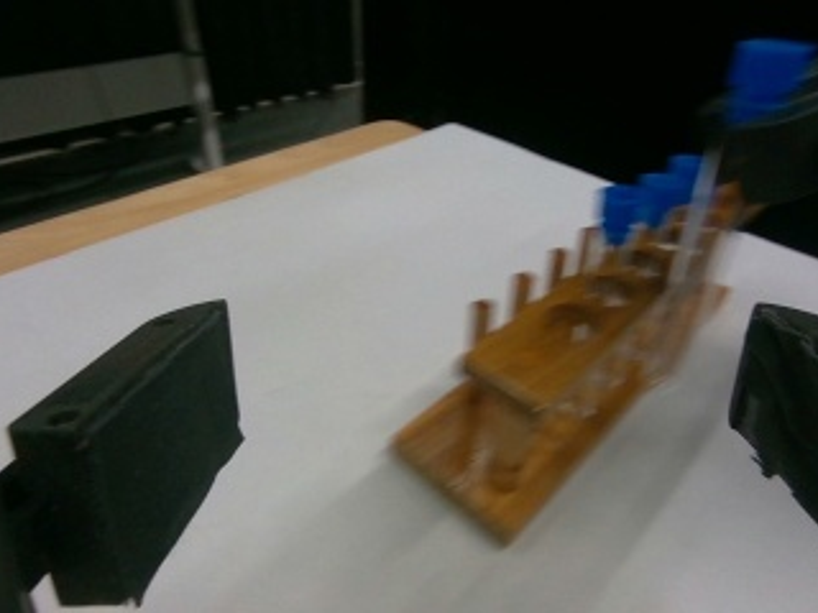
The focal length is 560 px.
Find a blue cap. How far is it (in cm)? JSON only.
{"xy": [768, 67], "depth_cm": 13.9}
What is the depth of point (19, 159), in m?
1.836
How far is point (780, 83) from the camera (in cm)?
14.1
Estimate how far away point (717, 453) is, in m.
0.272
